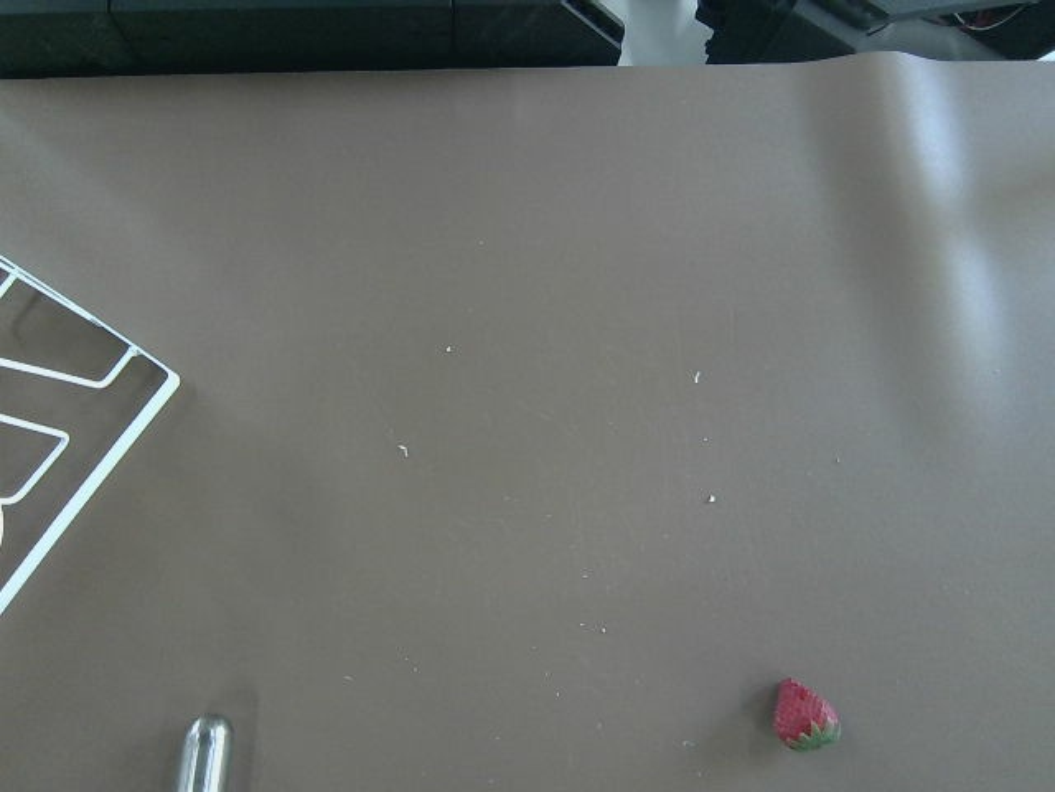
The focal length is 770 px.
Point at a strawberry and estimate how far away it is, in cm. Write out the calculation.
Location: (803, 718)
Endpoints: (786, 743), (819, 697)
Span in the image = √((819 − 786)² + (743 − 697)²) = 57 px
Real span ≈ 2.9 cm
Depth = focal length × real span / span in the image = 770 × 2.9 / 57 = 39.2 cm
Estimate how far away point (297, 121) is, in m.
0.457
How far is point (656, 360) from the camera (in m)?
0.452
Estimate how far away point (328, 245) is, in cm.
44.5
